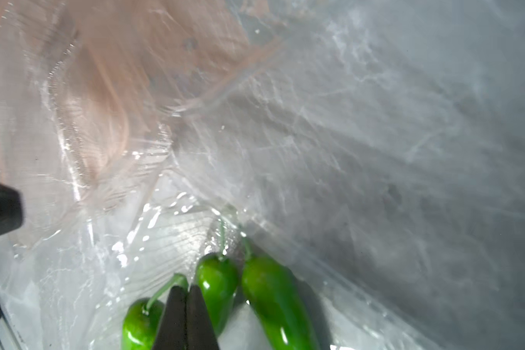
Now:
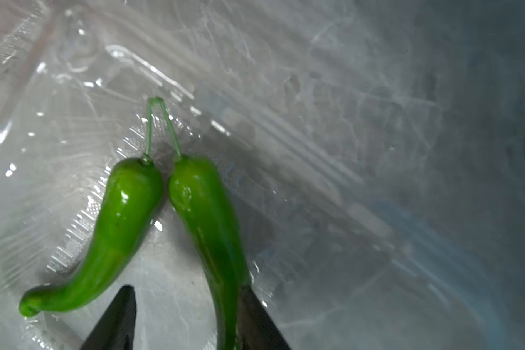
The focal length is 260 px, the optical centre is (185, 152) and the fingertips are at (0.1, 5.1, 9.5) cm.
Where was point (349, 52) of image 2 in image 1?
[462, 163]
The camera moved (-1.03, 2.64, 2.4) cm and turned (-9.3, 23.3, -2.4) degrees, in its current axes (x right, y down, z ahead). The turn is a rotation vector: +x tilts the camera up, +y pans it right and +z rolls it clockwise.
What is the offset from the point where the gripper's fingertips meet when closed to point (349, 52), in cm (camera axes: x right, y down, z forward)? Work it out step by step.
Match in image 1: (462, 163)
Lens distortion: small, but non-square pixels can throw off triangulation
Depth ≈ 10.7 cm
Right of the camera ≈ 6.8 cm
Down from the camera ≈ -3.8 cm
From the fingertips = (right, down, depth) - fingertips = (6.8, -3.8, 10.7) - (0.1, 5.1, 9.5) = (6.7, -8.9, 1.2) cm
Between the fingers? no
